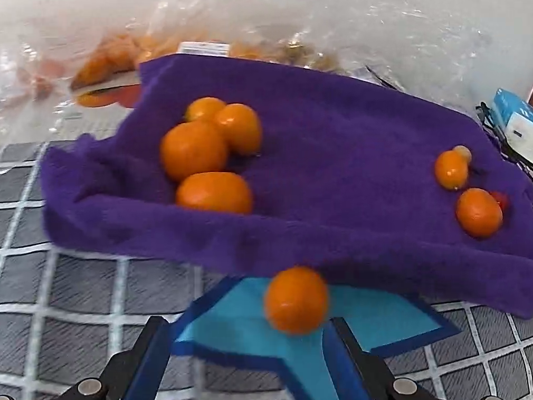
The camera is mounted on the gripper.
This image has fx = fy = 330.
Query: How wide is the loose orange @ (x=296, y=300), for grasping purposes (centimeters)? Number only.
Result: 3.0
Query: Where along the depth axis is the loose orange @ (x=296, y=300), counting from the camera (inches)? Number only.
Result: 5.7
